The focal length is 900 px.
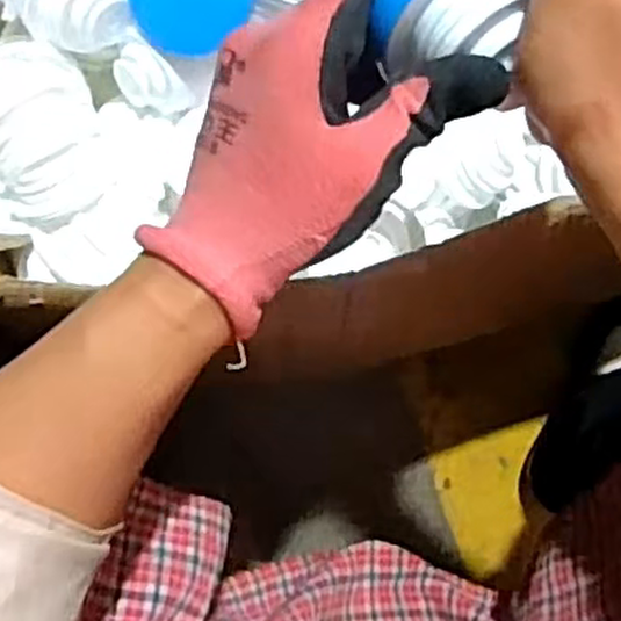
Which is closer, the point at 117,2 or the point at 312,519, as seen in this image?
the point at 117,2

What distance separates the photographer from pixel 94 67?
0.584 meters

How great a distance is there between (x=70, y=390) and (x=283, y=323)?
442 millimetres

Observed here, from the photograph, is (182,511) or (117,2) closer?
(182,511)

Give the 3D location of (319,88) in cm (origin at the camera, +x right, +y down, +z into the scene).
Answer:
(0.3, -7.3, 28.8)

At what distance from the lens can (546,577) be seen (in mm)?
505

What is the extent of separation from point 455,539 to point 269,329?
0.248 m

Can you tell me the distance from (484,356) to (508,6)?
0.545 metres

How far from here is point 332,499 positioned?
2.567 ft

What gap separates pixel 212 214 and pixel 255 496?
0.499m

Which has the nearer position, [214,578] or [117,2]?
[214,578]

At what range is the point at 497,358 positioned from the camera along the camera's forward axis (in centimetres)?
80.9

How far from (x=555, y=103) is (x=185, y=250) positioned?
0.132 m

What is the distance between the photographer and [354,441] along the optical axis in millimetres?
781

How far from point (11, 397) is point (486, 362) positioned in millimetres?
555

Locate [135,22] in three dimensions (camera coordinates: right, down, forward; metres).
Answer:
(-0.107, -0.175, 0.530)

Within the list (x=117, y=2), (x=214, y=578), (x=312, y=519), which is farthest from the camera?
(x=312, y=519)

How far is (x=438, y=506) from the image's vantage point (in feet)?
2.646

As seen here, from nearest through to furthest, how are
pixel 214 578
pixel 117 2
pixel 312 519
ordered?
1. pixel 214 578
2. pixel 117 2
3. pixel 312 519

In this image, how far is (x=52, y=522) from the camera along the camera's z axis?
0.313 meters

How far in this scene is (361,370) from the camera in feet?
2.537

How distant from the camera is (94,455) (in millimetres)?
310

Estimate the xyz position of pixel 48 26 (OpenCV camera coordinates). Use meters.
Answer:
(-0.156, -0.169, 0.517)
